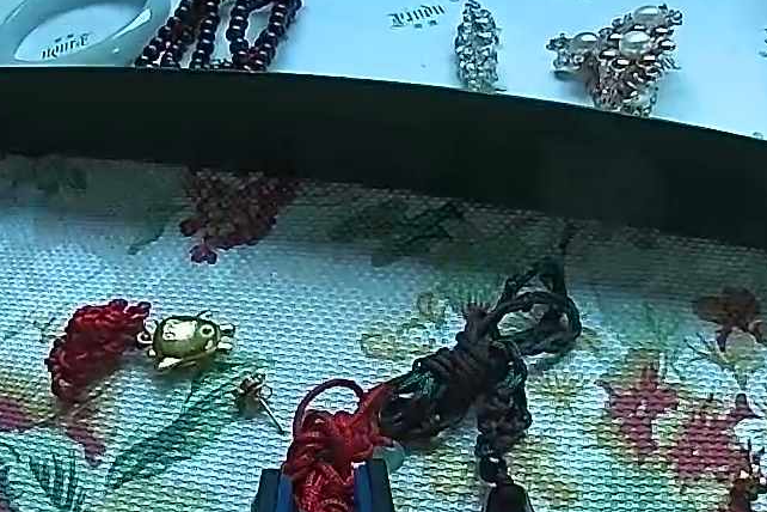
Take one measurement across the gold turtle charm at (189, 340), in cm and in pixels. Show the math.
Physical size ≈ 2.1 cm
Edge pixels: (142, 348), (233, 334)
Size in pixels = √((233 - 142)² + (348 - 334)²) = 92 px
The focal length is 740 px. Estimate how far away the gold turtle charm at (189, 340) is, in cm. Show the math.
Depth = focal length × physical size / size in pixels = 740 × 2.1 / 92 = 16.9 cm
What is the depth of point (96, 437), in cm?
15.5
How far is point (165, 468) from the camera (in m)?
0.149
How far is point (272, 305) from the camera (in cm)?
16.9
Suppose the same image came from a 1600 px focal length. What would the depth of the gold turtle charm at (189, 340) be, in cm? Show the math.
Depth = focal length × physical size / size in pixels = 1600 × 2.1 / 92 = 36.5 cm
